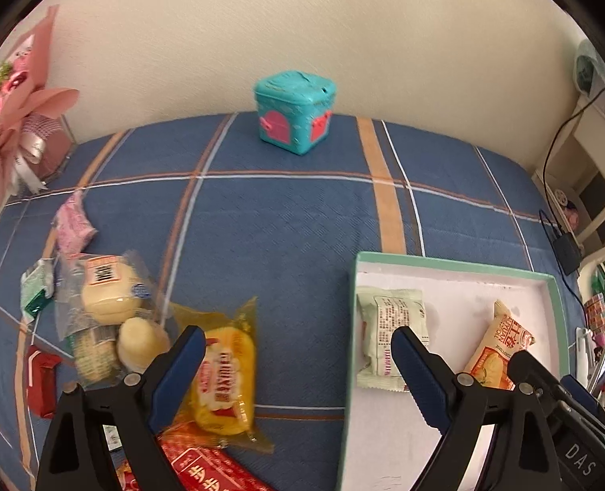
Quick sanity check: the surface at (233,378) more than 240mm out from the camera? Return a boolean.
false

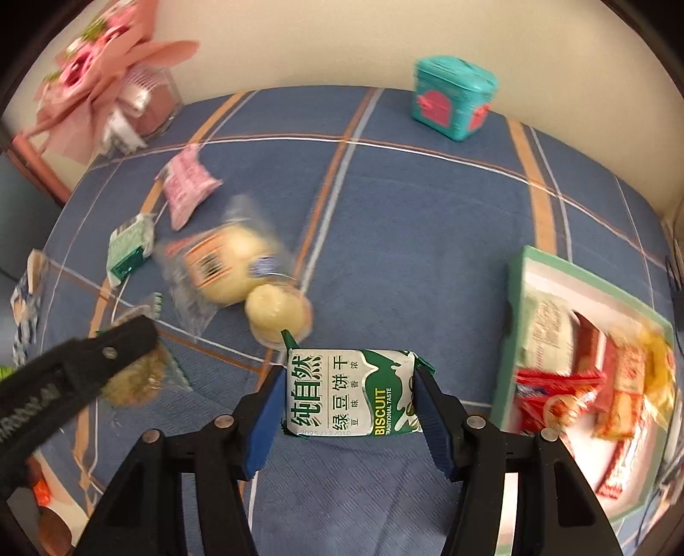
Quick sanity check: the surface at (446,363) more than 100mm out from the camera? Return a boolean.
true

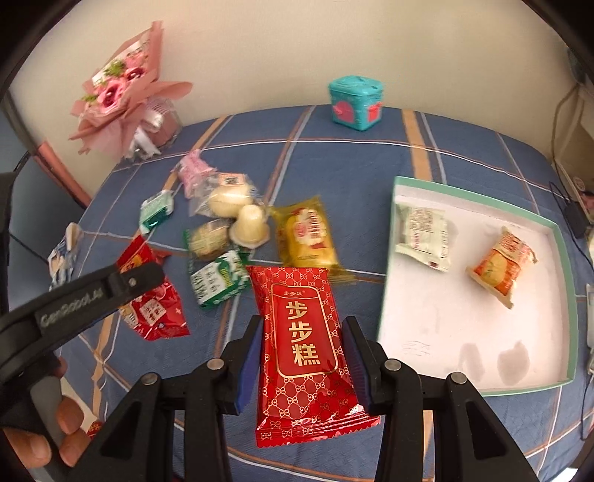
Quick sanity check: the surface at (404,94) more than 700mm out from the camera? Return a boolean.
false

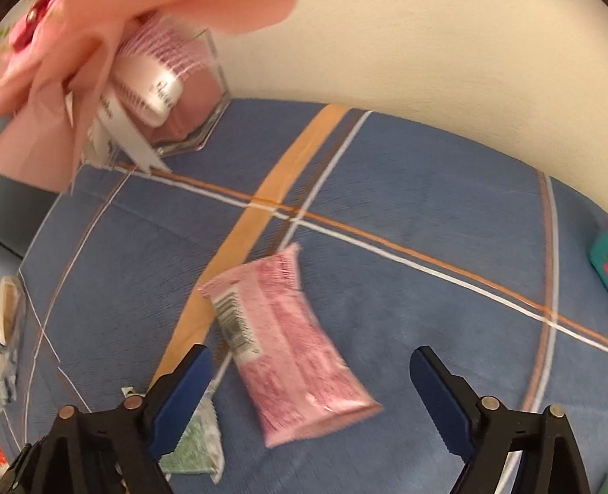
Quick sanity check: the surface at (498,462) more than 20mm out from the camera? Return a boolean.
true

